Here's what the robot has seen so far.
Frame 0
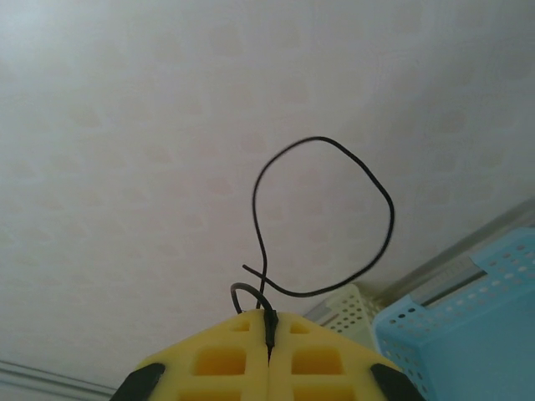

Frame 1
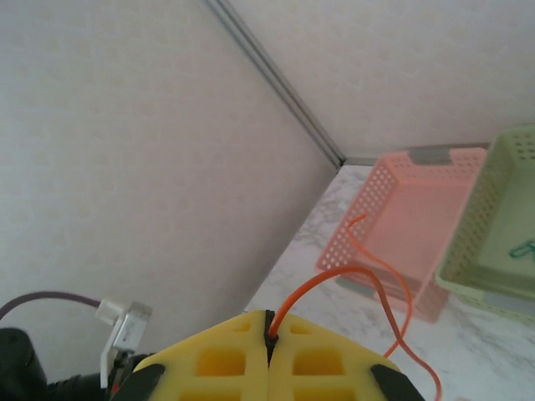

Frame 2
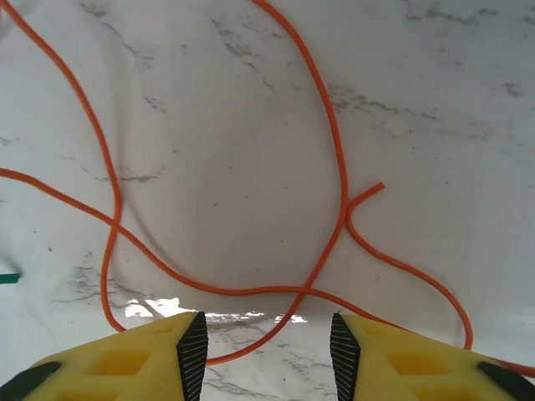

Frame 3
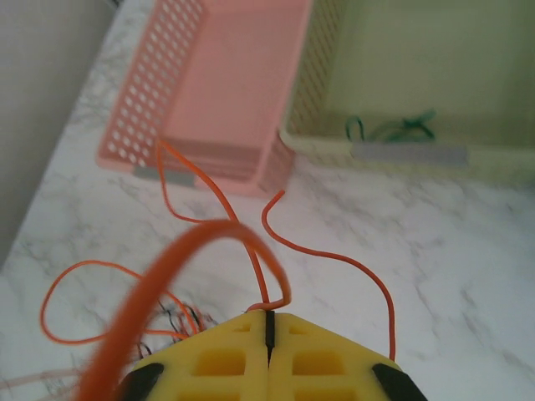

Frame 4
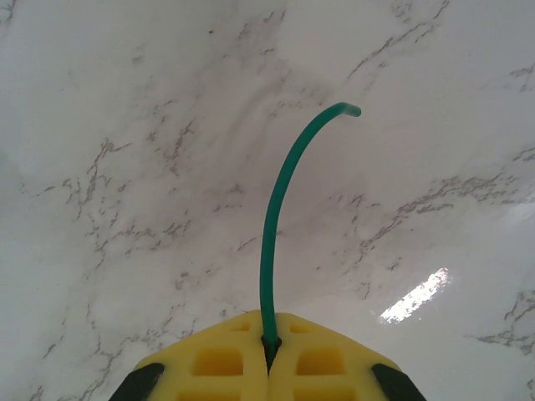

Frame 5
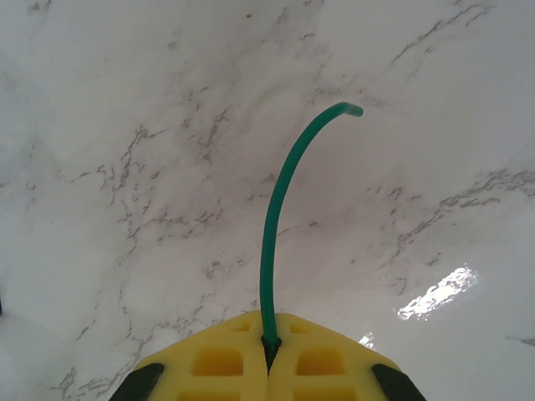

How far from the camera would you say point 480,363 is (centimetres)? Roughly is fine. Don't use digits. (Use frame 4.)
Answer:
Twelve centimetres
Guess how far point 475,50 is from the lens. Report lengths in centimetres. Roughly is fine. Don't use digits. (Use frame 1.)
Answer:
Forty-six centimetres
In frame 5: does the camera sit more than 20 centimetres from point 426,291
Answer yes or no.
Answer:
No
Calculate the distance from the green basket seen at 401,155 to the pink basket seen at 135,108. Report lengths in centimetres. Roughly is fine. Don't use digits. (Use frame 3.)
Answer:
Thirty-one centimetres
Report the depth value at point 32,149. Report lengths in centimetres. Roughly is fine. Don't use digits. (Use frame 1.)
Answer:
Fifty-eight centimetres
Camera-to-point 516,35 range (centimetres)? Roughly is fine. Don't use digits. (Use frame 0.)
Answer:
Twenty-six centimetres
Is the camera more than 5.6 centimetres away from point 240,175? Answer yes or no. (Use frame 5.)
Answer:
Yes
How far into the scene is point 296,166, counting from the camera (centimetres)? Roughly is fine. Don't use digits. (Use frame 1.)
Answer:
Ninety centimetres
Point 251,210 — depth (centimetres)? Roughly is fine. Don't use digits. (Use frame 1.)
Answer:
Eighty-four centimetres
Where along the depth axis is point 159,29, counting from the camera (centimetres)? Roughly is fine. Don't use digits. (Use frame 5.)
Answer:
Thirteen centimetres
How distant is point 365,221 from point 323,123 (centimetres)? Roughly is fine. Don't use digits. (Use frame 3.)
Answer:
Twelve centimetres
